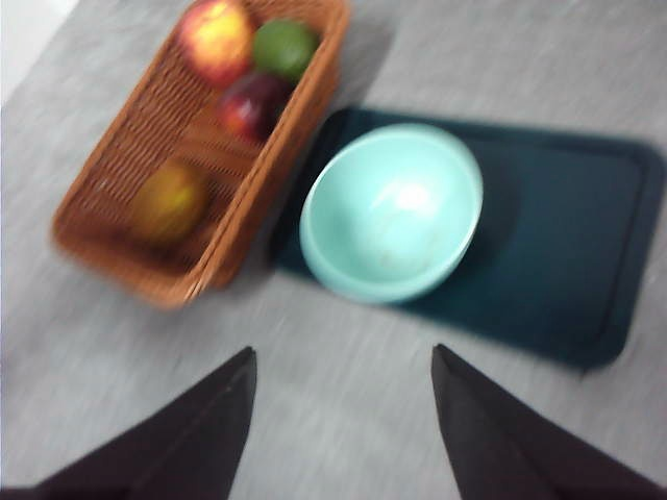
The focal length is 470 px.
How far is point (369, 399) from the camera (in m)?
0.326
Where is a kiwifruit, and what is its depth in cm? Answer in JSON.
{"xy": [167, 201], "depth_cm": 40.1}
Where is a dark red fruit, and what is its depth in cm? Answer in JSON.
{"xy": [252, 104], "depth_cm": 39.4}
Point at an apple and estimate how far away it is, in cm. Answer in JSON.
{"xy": [217, 36], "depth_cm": 43.6}
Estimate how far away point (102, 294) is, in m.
0.454
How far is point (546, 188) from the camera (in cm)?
33.9
